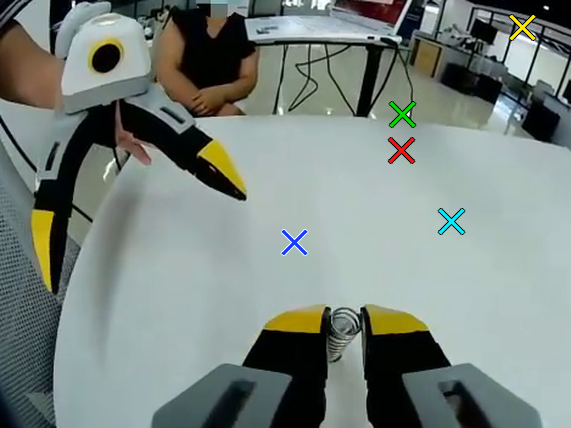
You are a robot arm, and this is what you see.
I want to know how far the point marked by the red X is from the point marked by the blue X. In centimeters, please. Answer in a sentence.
The estimated distance from the point marked by the blue X to the point marked by the red X is 25.9cm.
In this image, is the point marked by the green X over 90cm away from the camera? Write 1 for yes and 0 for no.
1
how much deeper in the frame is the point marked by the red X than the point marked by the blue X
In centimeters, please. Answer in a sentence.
From the viewpoint, the point marked by the red X is farther than the point marked by the blue X by approximately 14.4cm.
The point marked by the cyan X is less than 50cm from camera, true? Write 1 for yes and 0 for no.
1
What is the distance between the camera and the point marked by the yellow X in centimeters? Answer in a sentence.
Seen from the camera, the point marked by the yellow X lies at a depth of 228.2cm.
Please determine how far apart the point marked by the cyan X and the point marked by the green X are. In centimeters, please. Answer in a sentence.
The point marked by the cyan X and the point marked by the green X sit about 237.2cm from each other.
